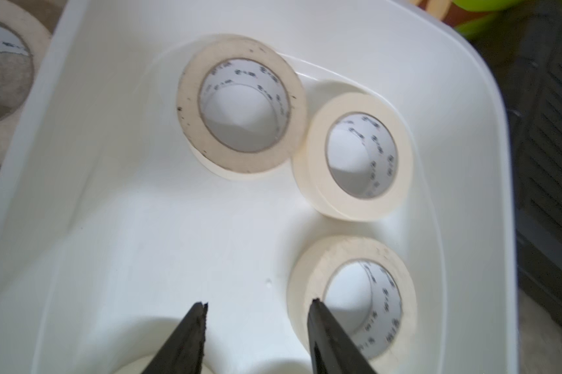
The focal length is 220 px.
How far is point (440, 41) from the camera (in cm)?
18.7
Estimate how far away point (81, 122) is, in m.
0.133
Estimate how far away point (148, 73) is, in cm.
19.1
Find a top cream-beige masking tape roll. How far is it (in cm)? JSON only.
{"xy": [241, 95], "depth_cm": 22.6}
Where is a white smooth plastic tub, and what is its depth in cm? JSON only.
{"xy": [117, 235], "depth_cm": 18.3}
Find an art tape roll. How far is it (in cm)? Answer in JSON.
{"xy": [356, 186], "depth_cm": 24.5}
